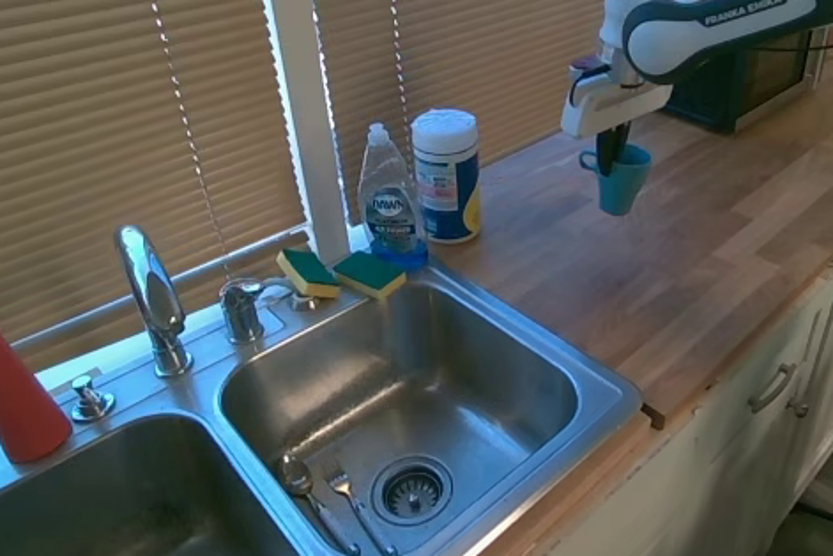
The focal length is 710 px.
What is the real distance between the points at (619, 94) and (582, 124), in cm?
7.4
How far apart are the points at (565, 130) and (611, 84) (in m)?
0.085
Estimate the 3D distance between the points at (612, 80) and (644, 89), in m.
0.082
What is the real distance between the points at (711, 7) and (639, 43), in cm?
8.7
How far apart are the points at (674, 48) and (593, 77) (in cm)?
16.9
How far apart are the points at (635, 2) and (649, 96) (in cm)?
17.7
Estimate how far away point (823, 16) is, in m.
0.698
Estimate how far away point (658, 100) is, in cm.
103.6
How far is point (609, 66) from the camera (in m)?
0.934
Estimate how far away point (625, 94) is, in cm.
97.8
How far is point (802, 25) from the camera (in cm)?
71.0
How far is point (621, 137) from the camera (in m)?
1.035
